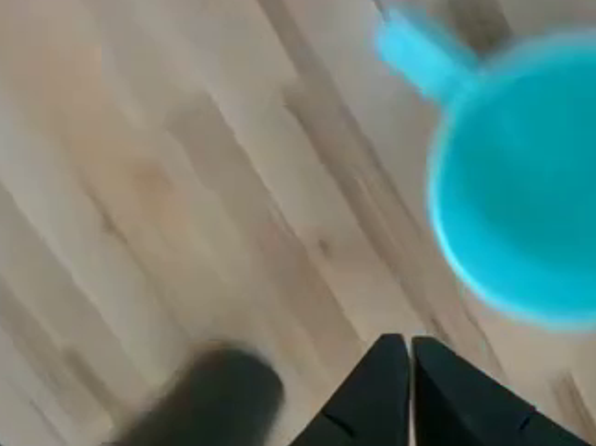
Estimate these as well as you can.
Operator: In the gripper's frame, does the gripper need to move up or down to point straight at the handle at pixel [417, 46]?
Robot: up
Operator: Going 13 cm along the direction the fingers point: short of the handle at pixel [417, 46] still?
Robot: yes
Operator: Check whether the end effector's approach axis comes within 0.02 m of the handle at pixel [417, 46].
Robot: no
